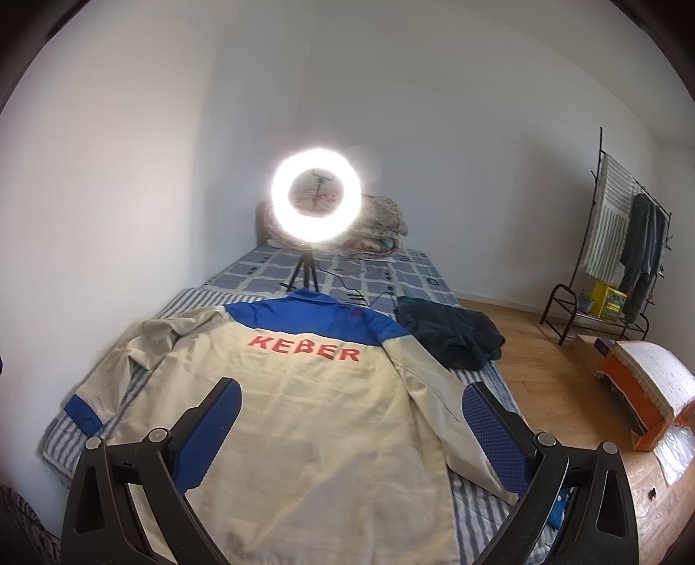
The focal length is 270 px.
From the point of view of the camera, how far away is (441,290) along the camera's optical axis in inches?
46.52

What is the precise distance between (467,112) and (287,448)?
2066 mm

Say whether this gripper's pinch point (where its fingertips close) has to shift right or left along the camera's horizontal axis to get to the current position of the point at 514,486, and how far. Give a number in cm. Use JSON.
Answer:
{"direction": "right", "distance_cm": 5.2}

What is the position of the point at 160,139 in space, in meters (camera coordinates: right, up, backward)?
(-0.509, 0.441, -0.493)

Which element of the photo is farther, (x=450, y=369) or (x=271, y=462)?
(x=450, y=369)

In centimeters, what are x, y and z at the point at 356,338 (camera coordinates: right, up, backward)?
(2.4, -9.6, -67.6)

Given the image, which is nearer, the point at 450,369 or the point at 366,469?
the point at 366,469

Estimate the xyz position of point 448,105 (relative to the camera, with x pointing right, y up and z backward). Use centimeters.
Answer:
(69.7, 134.4, -136.7)

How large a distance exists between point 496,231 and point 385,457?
1.870 meters

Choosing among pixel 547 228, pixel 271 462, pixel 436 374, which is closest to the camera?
pixel 271 462

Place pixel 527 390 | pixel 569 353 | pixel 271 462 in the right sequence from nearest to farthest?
pixel 271 462, pixel 527 390, pixel 569 353

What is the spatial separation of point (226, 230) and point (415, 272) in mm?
954

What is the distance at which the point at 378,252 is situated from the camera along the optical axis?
4.564 ft

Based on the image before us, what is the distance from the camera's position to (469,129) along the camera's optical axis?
4.679 ft

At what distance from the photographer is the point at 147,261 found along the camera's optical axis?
0.591 m

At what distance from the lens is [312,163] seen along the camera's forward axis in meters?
0.728

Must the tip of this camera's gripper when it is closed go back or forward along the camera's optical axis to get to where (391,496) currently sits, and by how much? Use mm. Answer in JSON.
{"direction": "forward", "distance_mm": 170}

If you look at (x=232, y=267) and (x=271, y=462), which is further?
(x=232, y=267)

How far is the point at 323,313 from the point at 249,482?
0.518 m

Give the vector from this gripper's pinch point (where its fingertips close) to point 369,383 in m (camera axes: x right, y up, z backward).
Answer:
(0.044, -0.133, -0.395)

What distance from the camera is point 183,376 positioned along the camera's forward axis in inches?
17.71

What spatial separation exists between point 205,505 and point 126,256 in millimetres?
603

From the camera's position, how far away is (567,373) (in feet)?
3.791

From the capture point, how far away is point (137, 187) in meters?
0.478

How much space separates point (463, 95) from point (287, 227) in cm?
165.5

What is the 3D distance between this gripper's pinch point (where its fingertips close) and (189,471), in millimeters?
88

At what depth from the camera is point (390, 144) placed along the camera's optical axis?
5.034 ft
